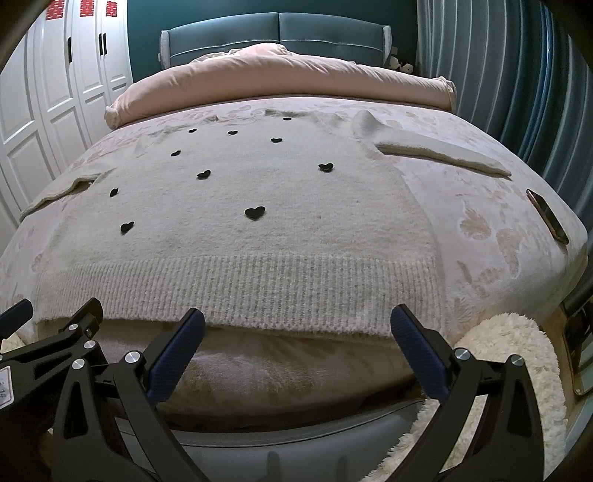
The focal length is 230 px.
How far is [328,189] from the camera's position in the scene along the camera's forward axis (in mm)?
251

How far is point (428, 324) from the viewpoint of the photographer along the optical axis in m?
0.141

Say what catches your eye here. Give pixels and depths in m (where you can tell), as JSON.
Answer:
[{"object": "phone", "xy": [548, 217]}, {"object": "pink duvet", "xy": [278, 74], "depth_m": 0.699}, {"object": "fluffy white rug", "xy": [540, 377]}, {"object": "headboard", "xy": [278, 33]}]

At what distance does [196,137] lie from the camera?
40.7 cm

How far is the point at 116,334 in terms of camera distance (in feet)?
0.441

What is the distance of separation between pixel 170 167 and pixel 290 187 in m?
0.208

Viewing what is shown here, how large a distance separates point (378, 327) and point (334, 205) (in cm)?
13.0

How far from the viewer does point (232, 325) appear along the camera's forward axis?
0.478 feet

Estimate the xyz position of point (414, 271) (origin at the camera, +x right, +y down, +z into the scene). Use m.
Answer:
(0.098, 0.025, 0.170)

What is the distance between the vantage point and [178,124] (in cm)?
54.2

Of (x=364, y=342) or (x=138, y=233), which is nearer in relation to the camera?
(x=364, y=342)

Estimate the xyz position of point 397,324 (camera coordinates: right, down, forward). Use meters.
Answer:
(0.048, 0.040, 0.097)

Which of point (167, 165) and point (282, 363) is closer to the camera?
point (282, 363)

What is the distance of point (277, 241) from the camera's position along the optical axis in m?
0.195

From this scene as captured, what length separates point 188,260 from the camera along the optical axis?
17.9 centimetres

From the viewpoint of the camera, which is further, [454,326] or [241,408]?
[454,326]

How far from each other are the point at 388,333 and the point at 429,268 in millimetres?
68

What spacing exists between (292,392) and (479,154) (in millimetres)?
634
